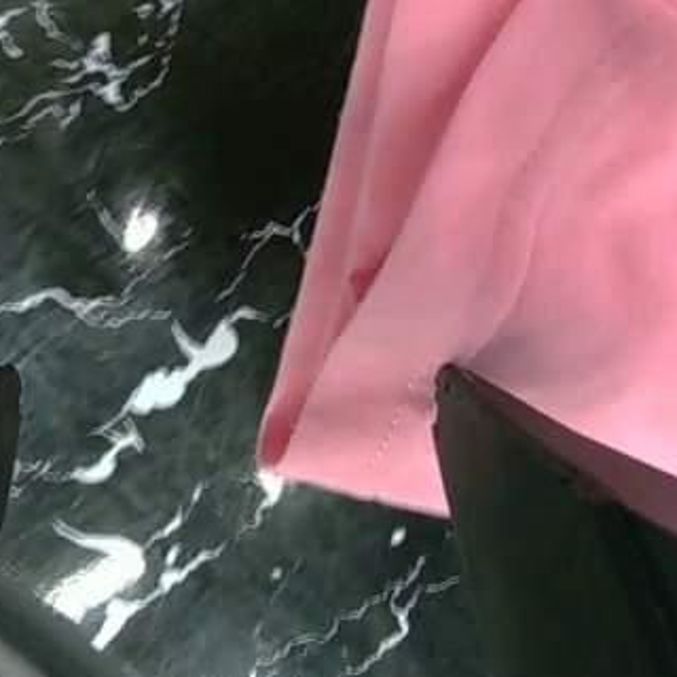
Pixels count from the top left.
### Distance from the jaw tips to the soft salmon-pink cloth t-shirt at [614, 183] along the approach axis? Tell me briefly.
Around 0.7 in to go.

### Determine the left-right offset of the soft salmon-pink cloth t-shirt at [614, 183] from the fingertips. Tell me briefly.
From here, 2.6 in to the right.

